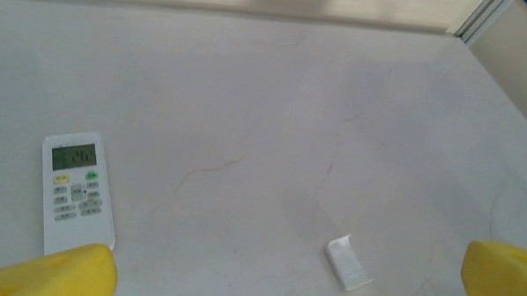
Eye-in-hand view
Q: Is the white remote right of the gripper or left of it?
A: left
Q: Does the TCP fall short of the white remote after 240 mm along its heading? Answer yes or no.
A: no
